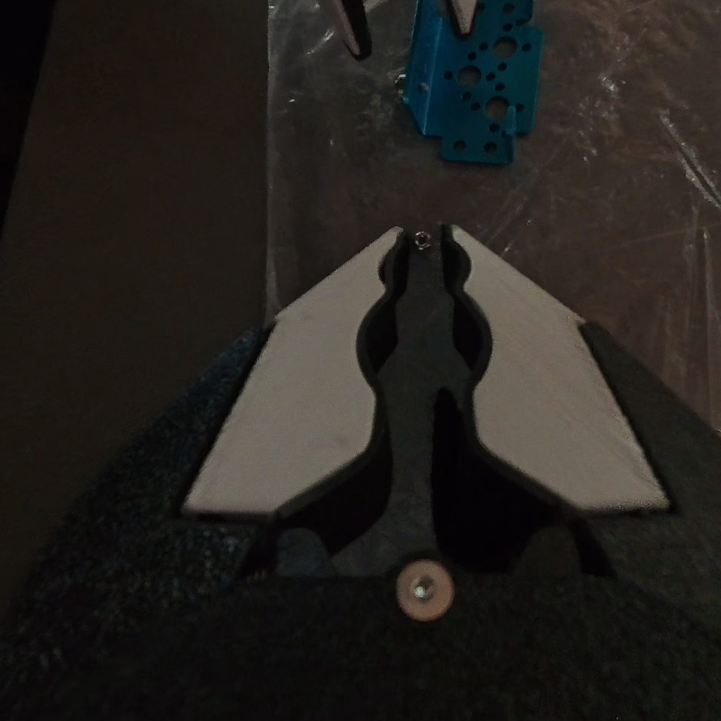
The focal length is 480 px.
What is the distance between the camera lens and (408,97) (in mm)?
140

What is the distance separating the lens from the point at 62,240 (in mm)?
195

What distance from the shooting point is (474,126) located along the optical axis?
0.471 feet

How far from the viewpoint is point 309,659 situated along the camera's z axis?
5.3cm

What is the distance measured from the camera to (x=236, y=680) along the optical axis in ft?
0.17

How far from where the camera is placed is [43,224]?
0.20 m

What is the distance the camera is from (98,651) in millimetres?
61

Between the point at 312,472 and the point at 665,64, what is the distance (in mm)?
157

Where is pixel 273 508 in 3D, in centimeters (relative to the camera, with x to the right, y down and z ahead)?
(-1.0, 1.8, 7.0)

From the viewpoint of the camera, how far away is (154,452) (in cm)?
7.9

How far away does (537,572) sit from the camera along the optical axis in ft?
0.19

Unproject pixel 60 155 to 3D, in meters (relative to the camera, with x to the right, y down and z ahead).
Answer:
(-0.113, -0.082, 0.196)

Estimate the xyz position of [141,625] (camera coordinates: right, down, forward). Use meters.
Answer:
(-0.022, 0.027, 0.062)
